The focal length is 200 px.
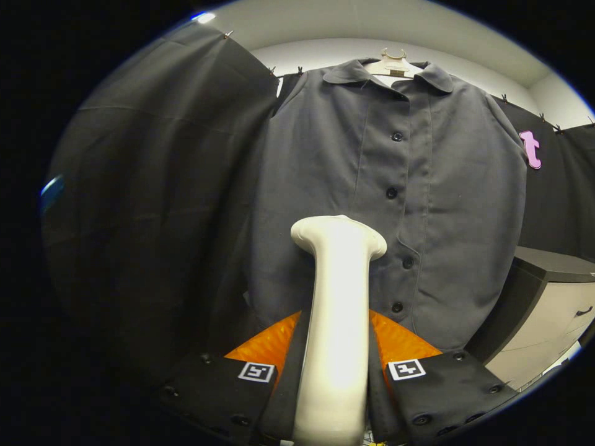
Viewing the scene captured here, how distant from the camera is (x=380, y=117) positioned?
27.0cm

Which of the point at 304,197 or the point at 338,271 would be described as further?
the point at 304,197

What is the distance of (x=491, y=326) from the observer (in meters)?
0.169

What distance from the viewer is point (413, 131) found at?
25.2 centimetres

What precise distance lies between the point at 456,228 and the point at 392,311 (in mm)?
175

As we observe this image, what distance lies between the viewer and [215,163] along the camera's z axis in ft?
2.768

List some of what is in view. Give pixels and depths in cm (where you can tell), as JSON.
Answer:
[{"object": "light hanger", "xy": [393, 64]}, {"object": "garment steamer", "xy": [336, 310], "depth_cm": 9.8}, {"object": "black cloth wall", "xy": [149, 186]}, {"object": "shirt", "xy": [390, 198], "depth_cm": 26.4}, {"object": "low cabinet", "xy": [558, 303]}]

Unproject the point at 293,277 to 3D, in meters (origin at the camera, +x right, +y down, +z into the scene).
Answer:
(-0.008, 0.099, 0.312)

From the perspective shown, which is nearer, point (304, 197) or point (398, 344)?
point (398, 344)

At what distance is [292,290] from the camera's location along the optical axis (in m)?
0.314

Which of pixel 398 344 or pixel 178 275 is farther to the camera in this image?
pixel 178 275

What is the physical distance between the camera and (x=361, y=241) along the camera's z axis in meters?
0.142

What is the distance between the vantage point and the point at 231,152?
93.3 centimetres

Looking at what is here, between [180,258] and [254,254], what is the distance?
1.850 feet

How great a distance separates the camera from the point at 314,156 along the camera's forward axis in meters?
0.305

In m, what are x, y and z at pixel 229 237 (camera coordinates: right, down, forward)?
(-0.353, 0.081, 1.001)

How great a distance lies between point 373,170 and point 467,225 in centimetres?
17.2

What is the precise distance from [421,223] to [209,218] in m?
0.836
